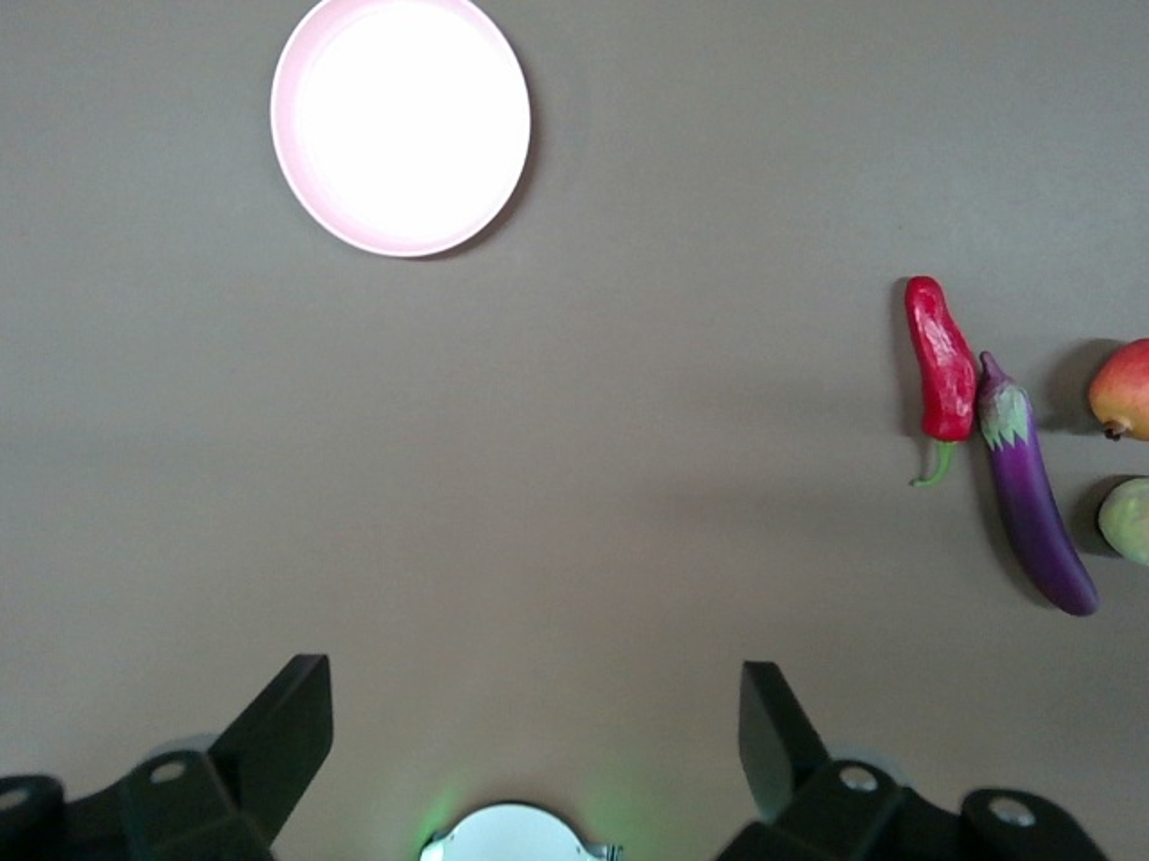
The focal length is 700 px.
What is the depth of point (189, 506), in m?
0.627
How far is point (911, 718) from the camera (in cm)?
64.5
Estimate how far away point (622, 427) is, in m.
0.595
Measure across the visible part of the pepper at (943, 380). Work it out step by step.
True size ≈ 16.0 cm
Opposite edges: (939, 285), (947, 471)
Size in the image = sqrt((947 - 939)^2 + (471 - 285)^2) = 186 px
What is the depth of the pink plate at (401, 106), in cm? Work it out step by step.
True size ≈ 19.7 cm
Opposite edges: (271, 128), (528, 128)
Size in the image = 528 - 271 = 257 px
Distance = focal length * true size / size in the image = 700 * 19.7 / 257 = 53.7 cm
